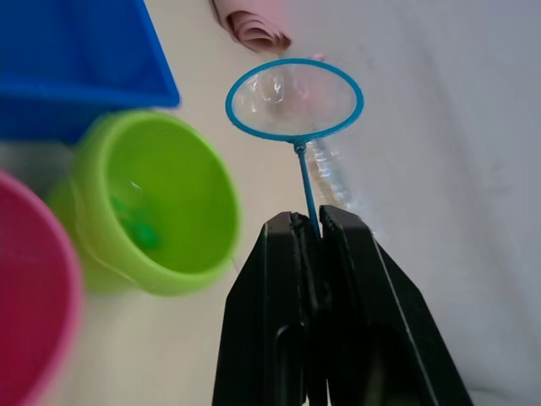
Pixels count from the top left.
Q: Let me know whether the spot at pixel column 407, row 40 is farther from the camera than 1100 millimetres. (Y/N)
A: N
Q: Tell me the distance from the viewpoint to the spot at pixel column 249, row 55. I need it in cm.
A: 64.1 centimetres
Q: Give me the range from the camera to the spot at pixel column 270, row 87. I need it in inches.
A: 7.5 inches
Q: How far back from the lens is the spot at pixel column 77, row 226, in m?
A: 0.174 metres
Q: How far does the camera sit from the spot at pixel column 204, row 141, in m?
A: 0.231 metres
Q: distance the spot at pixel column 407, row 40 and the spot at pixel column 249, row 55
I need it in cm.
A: 28.9 centimetres
